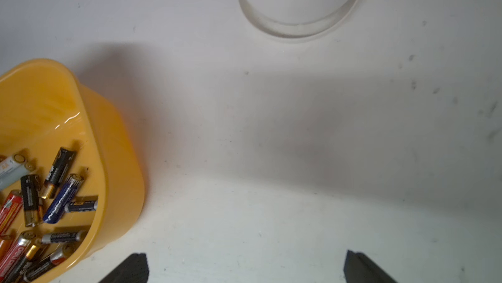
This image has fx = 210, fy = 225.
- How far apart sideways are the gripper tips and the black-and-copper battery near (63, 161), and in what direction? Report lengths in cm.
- It's 19.0 centimetres left.
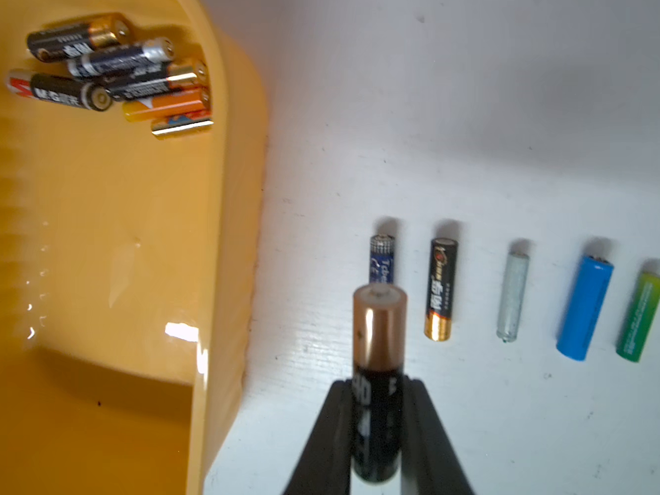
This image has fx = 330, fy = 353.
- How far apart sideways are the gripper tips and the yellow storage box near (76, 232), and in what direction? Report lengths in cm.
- It's 17.1 centimetres left.
